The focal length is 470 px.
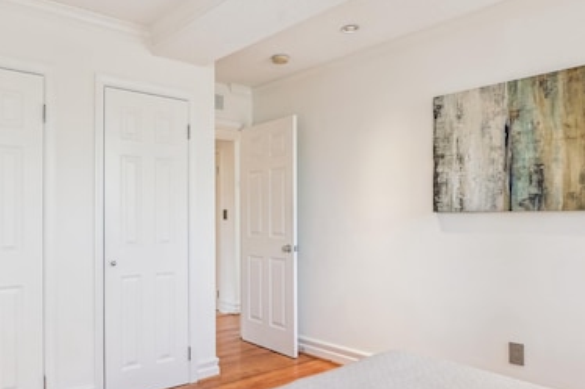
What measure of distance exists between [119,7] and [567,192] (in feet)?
8.72

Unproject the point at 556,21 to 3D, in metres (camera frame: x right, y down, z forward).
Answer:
(1.38, -0.91, 2.77)

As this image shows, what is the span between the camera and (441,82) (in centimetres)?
323

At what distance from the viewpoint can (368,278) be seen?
3564 millimetres

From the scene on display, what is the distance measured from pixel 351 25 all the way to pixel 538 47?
1067 millimetres

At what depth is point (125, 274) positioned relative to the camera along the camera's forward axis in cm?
287

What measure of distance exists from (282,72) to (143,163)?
164 cm

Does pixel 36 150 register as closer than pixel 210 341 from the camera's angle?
Yes

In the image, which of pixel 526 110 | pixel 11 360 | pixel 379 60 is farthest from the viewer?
pixel 379 60

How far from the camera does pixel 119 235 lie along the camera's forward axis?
2.86 metres

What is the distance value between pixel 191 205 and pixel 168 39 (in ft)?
3.52

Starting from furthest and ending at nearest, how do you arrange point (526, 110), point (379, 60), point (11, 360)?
point (379, 60)
point (526, 110)
point (11, 360)

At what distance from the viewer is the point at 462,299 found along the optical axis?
3049 mm

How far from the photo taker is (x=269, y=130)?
13.6 ft

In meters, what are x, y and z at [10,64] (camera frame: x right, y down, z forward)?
(-1.54, -0.70, 2.48)

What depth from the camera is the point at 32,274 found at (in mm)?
2476

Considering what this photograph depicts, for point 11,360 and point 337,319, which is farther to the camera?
point 337,319

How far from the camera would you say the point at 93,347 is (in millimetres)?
2698

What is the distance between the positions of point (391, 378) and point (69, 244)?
1.98 metres

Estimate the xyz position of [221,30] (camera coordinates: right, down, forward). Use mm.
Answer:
(-416, -920, 2736)

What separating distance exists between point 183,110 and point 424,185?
1710mm

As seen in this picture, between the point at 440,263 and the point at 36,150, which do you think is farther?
the point at 440,263

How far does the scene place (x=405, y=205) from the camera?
338cm
